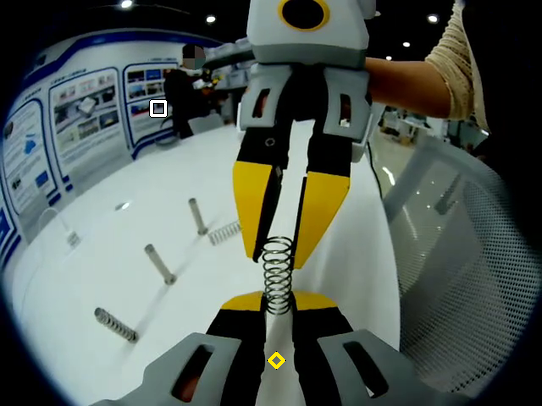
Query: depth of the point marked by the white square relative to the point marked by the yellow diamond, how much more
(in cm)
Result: 165.8
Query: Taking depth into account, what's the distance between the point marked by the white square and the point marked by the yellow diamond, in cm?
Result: 269.7
